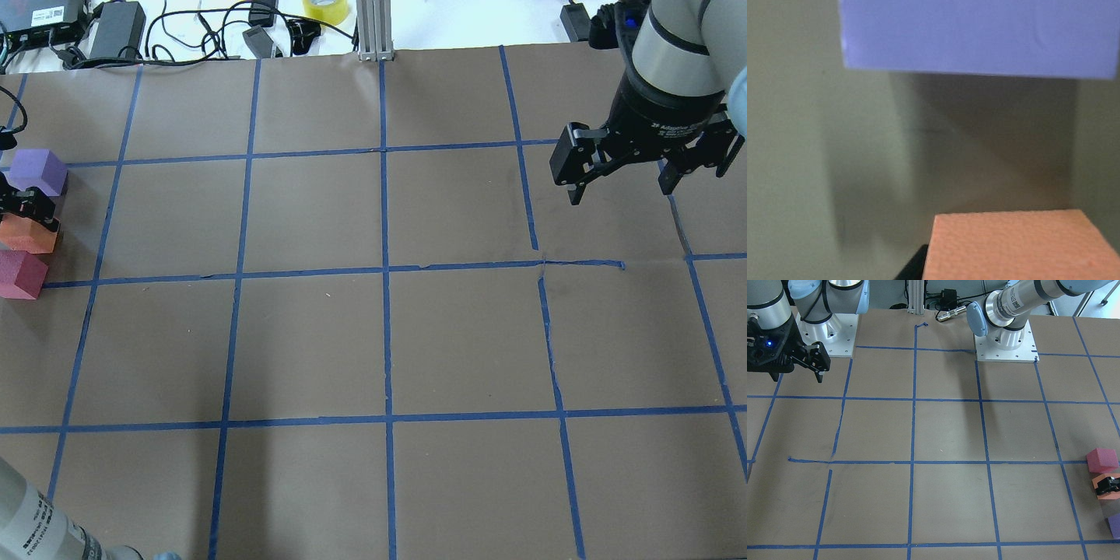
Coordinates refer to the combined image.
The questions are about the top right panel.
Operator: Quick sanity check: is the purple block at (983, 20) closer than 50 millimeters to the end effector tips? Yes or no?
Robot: no
